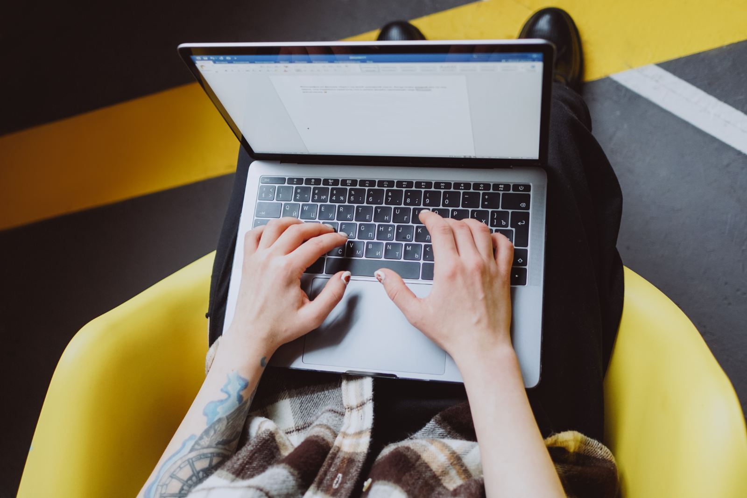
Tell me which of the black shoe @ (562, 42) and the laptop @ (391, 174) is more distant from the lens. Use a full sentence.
Out of the black shoe @ (562, 42) and the laptop @ (391, 174), the one further from the camera is the black shoe.
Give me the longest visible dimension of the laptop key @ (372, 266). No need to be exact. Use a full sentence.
Taking its longest dimension, the laptop key @ (372, 266) measures about 0.09 m.
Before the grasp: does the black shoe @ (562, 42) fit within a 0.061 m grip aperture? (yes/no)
no
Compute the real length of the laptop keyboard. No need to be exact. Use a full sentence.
The object referred to as the laptop keyboard is roughly 0.27 m long.
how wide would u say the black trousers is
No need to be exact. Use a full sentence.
From the image, the width of the black trousers is estimated at 0.41 m.
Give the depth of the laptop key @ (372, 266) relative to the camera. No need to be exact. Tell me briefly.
The depth of the laptop key @ (372, 266) is 0.55 m.
